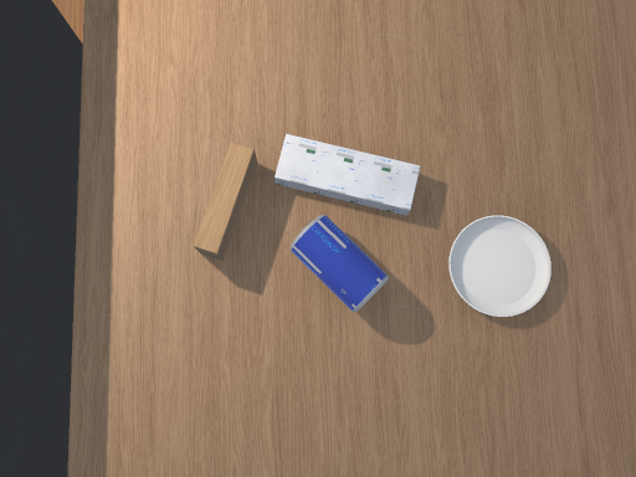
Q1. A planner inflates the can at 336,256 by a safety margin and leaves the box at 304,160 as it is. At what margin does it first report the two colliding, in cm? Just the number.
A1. 3.4

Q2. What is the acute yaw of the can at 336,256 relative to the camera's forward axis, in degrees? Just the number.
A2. 49

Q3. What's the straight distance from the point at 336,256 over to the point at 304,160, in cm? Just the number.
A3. 14.5

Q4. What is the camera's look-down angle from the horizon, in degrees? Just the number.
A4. 79

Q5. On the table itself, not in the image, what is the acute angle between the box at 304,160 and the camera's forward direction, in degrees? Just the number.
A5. 80

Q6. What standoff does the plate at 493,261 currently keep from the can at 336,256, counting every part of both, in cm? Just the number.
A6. 8.6

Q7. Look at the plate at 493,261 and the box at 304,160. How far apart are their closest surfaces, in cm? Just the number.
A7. 7.2

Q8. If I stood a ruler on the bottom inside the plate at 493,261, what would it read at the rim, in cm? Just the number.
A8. 1.4

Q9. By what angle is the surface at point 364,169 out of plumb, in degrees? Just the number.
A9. 90

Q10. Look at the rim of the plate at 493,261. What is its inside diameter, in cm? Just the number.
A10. 13.3

